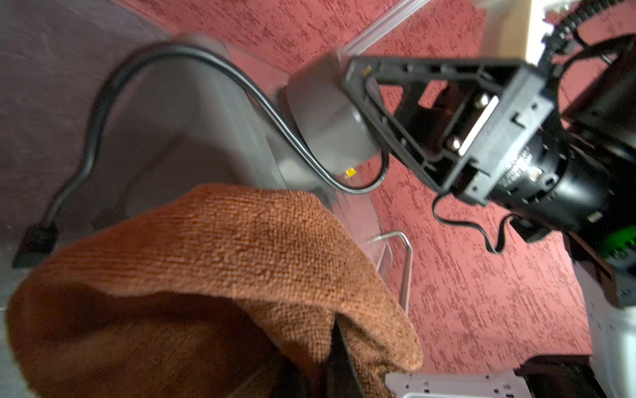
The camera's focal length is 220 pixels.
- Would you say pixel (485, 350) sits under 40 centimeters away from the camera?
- Nope
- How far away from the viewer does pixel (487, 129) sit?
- Around 10.9 centimeters
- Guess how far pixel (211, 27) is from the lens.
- Around 50.4 centimeters
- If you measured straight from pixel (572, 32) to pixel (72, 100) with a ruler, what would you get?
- Around 48.4 centimeters
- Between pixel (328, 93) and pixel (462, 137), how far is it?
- Around 7.5 centimeters
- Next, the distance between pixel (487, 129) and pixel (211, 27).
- Around 60.5 centimeters
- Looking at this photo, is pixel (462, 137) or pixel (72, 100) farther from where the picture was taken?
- Pixel (72, 100)
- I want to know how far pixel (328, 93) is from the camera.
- Around 12.7 centimeters
